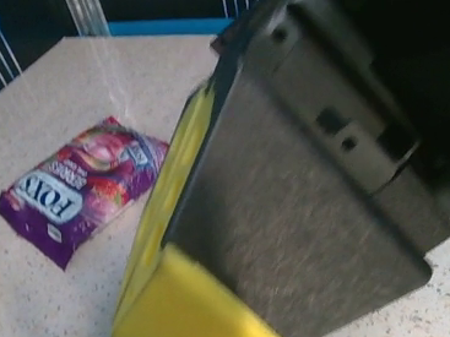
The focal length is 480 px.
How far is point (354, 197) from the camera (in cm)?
9.0
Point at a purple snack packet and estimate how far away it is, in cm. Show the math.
Pixel: (57, 206)
Opposite edges: (26, 237), (138, 132)
Apparent span = sqrt((138 - 26)^2 + (237 - 132)^2) = 154 px
Physical span ≈ 14.8 cm
Depth = focal length * physical span / apparent span = 480 * 14.8 / 154 = 46.1 cm
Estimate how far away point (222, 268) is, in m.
0.091
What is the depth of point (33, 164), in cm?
54.2
